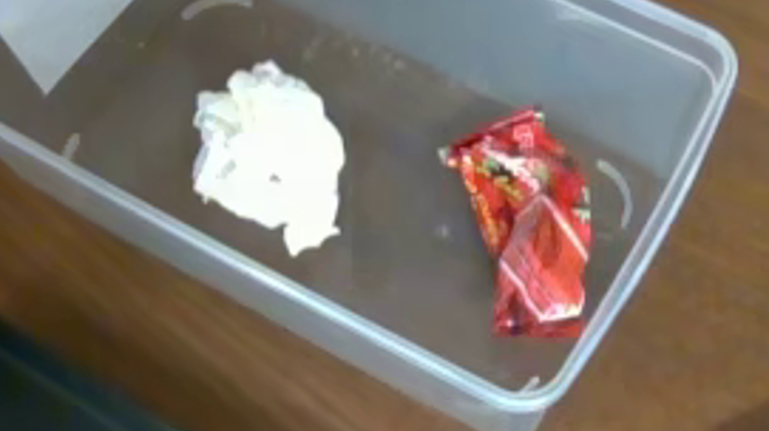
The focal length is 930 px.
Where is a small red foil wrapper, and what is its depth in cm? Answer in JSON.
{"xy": [523, 180], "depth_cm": 42.7}
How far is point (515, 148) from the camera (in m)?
0.44
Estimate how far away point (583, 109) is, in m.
0.46
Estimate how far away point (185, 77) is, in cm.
48.8
